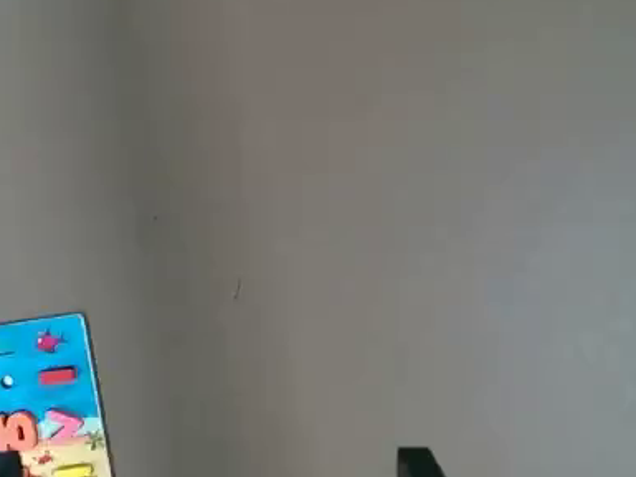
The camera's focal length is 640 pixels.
[request] how far the spot at column 126, row 255 from the spot at column 332, row 418
(1) 8 cm (2) 14 cm (3) 24 cm
[reply] (3)
[request] Guess how far the spot at column 514, row 40 is from the lens.
(1) 18 cm (2) 32 cm (3) 103 cm (4) 58 cm
[reply] (4)
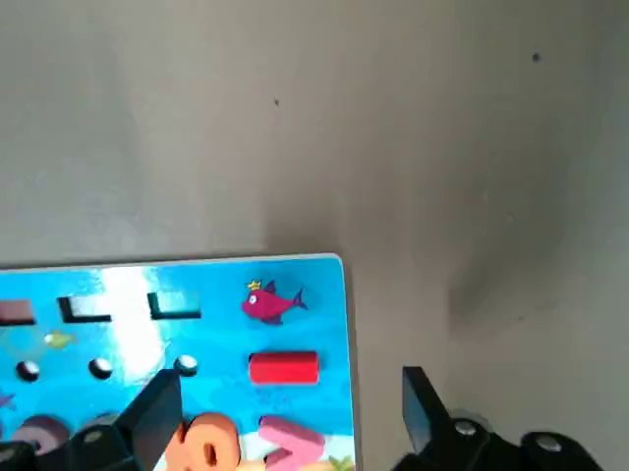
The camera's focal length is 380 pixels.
[request] how far the board near column 196, row 285 from the orange numeral near column 196, row 443
(1) 8 cm (2) 13 cm (3) 20 cm
[reply] (1)
[request] Guess how far the orange numeral near column 196, row 443 is from the lens.
(1) 11 cm (2) 19 cm
[reply] (2)
